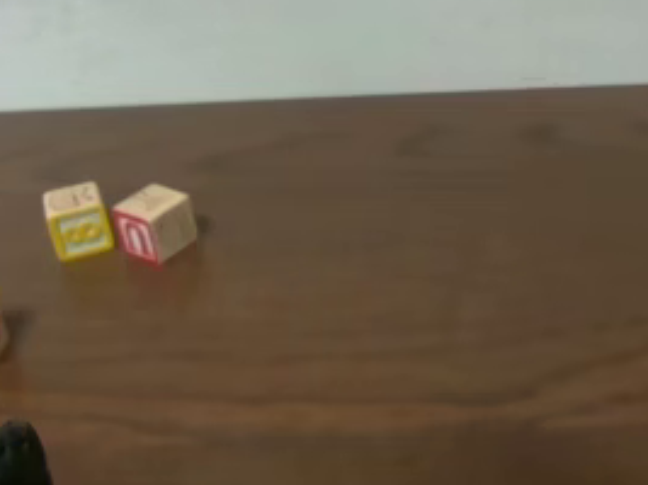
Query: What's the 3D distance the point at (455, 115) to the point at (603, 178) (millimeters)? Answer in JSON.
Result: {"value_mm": 137}
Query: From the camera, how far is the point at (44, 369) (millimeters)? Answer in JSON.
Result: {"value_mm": 384}
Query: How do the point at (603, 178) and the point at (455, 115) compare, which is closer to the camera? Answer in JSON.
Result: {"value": "point at (603, 178)"}
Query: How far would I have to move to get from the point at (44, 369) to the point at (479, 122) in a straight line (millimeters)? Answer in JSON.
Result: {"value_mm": 333}
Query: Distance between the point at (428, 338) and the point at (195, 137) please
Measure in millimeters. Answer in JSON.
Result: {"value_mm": 278}
